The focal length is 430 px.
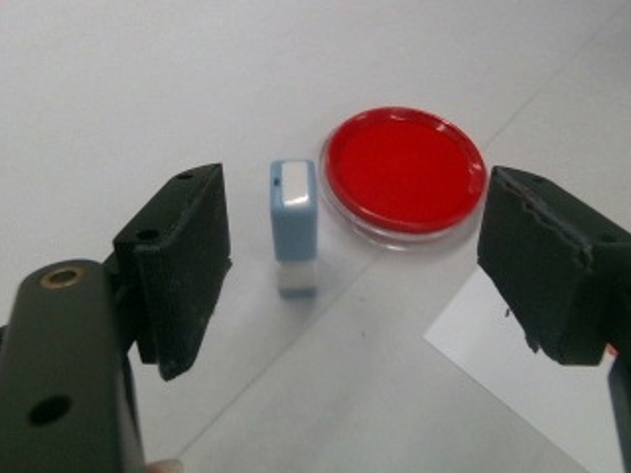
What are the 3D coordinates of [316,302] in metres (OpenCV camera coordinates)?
(0.000, 0.027, 0.175)

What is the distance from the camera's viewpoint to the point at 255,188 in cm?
20.6

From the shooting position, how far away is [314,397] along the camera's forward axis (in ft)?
0.509

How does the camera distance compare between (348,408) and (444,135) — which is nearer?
(348,408)

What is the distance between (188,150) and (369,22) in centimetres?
15.8

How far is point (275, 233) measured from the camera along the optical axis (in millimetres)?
155

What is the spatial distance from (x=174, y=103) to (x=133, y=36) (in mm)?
69

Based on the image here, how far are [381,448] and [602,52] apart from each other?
29.5 cm

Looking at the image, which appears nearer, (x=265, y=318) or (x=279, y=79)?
(x=265, y=318)

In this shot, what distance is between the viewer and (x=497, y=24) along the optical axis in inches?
11.55

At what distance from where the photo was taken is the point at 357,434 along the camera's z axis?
149 millimetres

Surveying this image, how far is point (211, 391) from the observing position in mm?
155

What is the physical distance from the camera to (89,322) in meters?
0.065

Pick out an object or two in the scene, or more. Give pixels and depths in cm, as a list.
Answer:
- small blue stamp [292,225]: 15.2 cm

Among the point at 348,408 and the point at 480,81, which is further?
the point at 480,81

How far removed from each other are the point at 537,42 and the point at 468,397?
0.248 metres

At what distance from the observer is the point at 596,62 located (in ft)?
0.903

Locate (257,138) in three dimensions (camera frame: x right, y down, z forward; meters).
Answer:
(-0.030, -0.051, 0.223)
